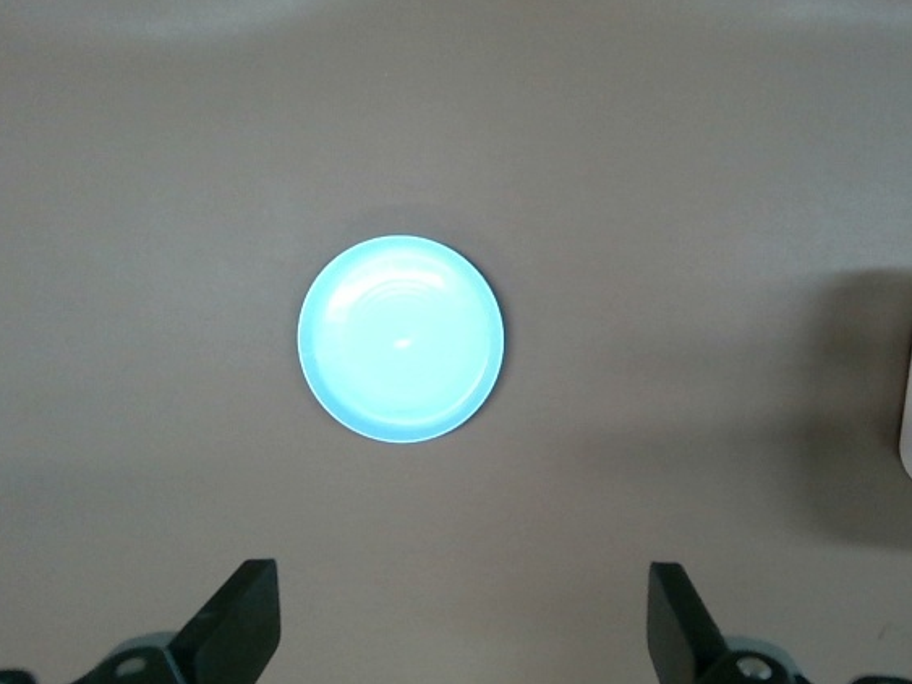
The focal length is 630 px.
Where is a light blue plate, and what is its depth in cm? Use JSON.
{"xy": [402, 329], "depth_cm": 57.1}
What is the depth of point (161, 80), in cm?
56.7
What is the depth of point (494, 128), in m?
0.561
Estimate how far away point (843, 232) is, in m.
0.559
